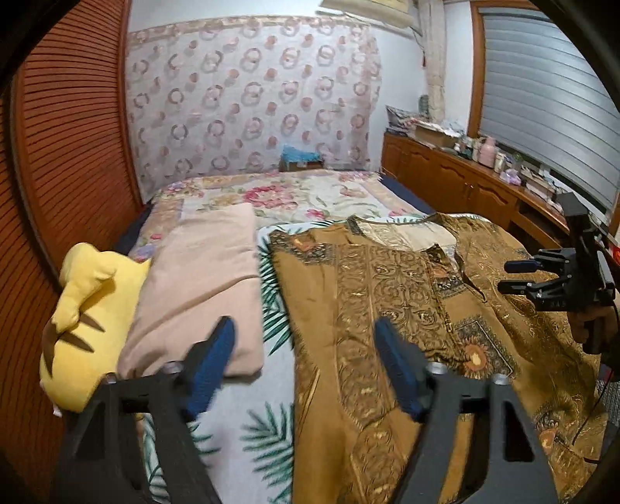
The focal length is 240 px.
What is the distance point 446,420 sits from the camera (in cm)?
4.6

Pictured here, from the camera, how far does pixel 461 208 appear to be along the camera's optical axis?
55.11 inches

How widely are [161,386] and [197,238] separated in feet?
0.800

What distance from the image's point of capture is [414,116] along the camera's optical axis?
179.6 centimetres

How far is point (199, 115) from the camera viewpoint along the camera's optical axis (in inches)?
60.54

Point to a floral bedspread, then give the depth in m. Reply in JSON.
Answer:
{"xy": [294, 197], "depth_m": 1.129}

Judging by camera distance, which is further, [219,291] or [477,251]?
[477,251]

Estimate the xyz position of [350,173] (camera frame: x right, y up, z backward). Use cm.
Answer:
(30.7, 57.4, -148.3)

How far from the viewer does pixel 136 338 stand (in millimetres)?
178

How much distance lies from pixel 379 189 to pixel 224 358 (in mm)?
1375

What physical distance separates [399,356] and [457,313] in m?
0.216

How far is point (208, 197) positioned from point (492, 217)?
1.674m

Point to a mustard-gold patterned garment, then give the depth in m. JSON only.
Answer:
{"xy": [407, 310], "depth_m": 0.242}

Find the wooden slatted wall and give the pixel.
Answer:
(66, 155)

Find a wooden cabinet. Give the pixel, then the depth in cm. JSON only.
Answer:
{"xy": [465, 186], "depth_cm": 132.7}

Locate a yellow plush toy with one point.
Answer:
[85,321]

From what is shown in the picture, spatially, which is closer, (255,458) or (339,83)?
(255,458)

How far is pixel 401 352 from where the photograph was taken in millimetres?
82

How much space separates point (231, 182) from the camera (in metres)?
1.263

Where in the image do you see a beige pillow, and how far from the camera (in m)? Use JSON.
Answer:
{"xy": [201, 283], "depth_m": 0.226}

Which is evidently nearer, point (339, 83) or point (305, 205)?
point (305, 205)

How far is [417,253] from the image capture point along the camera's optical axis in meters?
0.318

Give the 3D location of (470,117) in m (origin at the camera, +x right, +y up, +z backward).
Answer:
(1.423, 1.234, -1.398)
